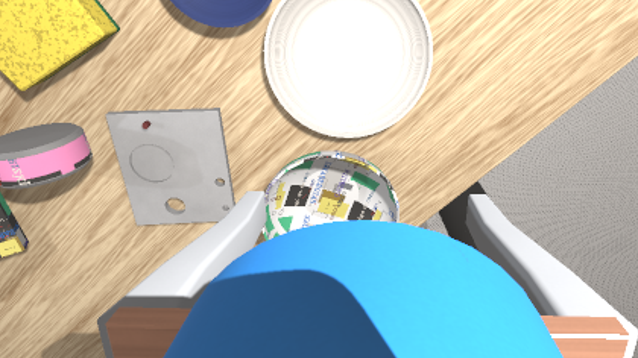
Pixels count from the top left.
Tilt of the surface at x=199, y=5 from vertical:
48 deg
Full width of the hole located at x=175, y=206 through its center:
2.2 centimeters
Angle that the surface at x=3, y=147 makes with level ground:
88 deg
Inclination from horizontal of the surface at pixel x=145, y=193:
0 deg
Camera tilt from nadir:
27 deg
